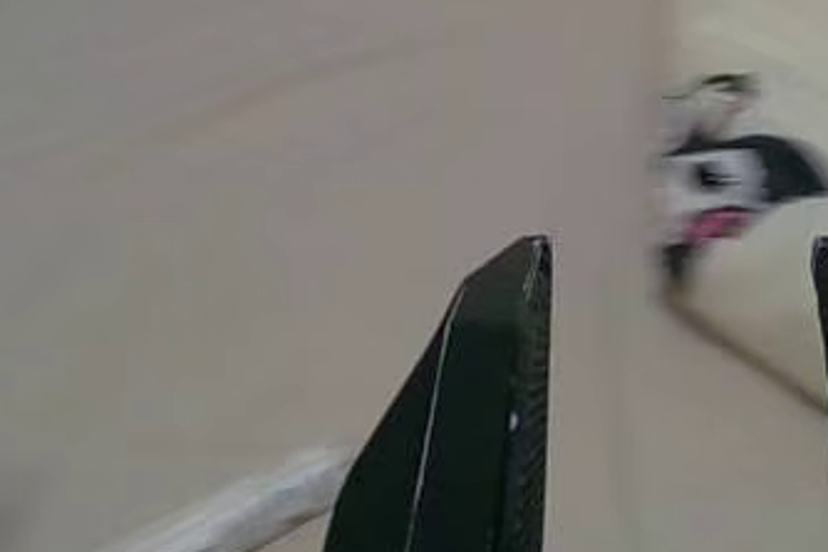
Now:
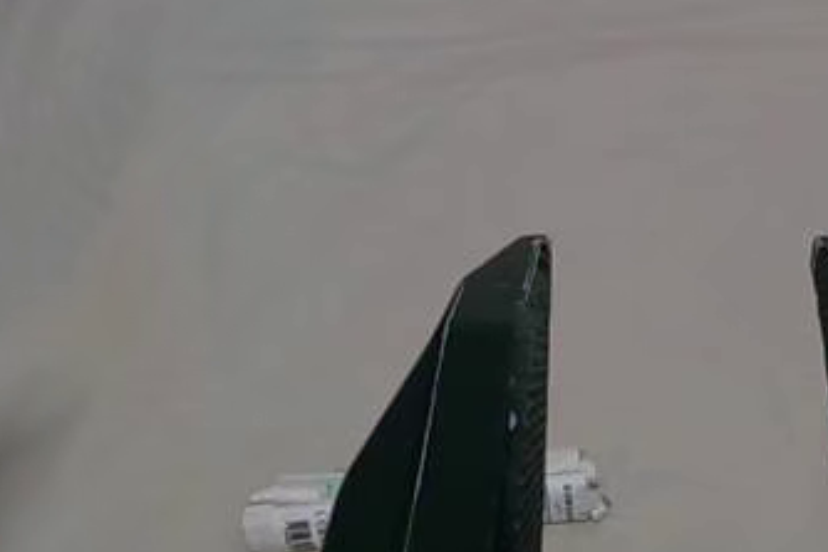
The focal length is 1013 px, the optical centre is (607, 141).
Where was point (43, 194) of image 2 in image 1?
out of view
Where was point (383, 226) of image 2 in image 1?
[72, 322]
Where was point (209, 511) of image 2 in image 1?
out of view
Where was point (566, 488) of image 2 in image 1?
[324, 472]
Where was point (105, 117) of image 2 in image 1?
out of view
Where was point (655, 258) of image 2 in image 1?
[348, 260]
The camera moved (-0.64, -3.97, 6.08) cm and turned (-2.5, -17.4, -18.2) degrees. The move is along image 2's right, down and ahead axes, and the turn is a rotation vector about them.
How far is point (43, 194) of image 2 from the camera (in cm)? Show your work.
In image 1: out of view, so can't triangulate
Depth by eye: about 53.6 cm
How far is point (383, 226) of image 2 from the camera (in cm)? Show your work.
In image 1: (72, 322)
Lens distortion: small
Corrected for the turn = (72, 322) rotated by (2.5, 17.4, 18.2) degrees = (398, 149)
Parallax in y = 149 - 226 = -77 px
Pixels from centre = 149 - 141 = 8 px
Depth = (focal length * move down - pixels from centre * move ahead) / parallax = (1013 * (-3.97) - 8 * 6.08) / (-77) = (-4021.61 - 48.64) / (-77) = -4070.25 / (-77) = 52.9 cm
